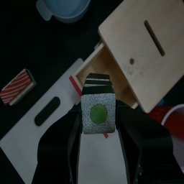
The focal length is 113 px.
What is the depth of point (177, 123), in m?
0.26
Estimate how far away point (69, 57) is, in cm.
31.2
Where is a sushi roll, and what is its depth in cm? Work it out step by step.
Location: (97, 106)
Opposite edges: (81, 103), (115, 103)
Apparent span = 115 − 81 = 34 px
Actual span ≈ 3.5 cm
Distance = focal length × actual span ÷ apparent span = 113 × 3.5 ÷ 34 = 11.6 cm
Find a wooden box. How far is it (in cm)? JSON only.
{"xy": [140, 50], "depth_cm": 21.5}
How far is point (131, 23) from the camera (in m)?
0.21
